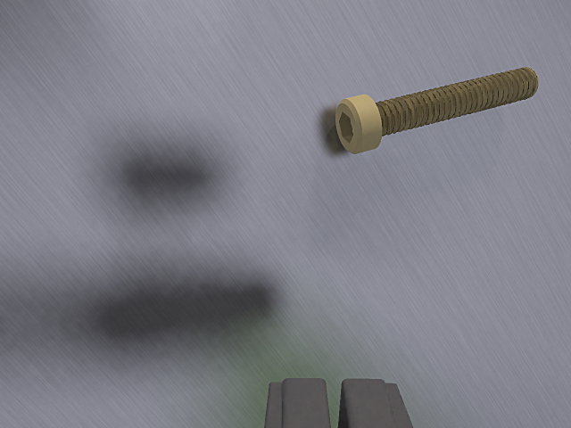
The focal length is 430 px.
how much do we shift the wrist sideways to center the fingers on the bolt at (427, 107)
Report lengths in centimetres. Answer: right 3.0 centimetres
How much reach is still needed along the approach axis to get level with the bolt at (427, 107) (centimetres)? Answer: roughly 5.8 centimetres
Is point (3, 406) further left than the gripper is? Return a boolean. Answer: true
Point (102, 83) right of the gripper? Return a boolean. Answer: false
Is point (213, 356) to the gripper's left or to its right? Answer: left
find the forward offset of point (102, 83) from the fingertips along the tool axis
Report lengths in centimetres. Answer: roughly 4.9 centimetres
